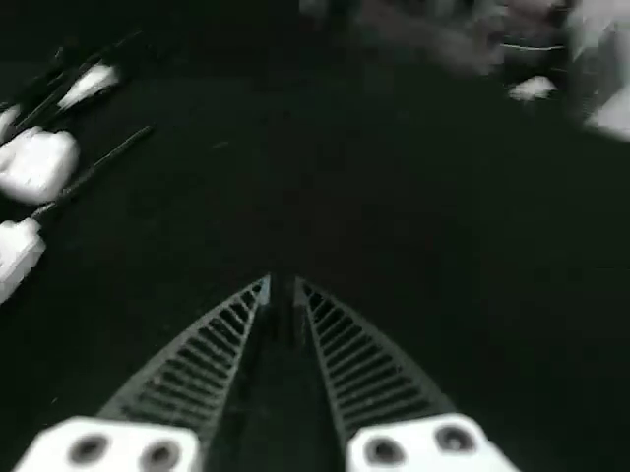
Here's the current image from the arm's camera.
Which is closest to the camera between the spot at pixel (621, 397) and the spot at pixel (302, 25)?
Answer: The spot at pixel (621, 397).
How far from the spot at pixel (621, 397) is the spot at pixel (580, 422)?
Answer: 4.4 cm.
So how far away from us is the spot at pixel (580, 422) in this picture?
Answer: 32.7 cm.
Give the depth of the spot at pixel (183, 183) relative to the camera.
Answer: 37.1 cm.
Need depth of the spot at pixel (330, 284) from the camera.
Answer: 34.9 cm.
Along the viewing direction, how far away is the spot at pixel (610, 232)?
Answer: 41.2 cm.
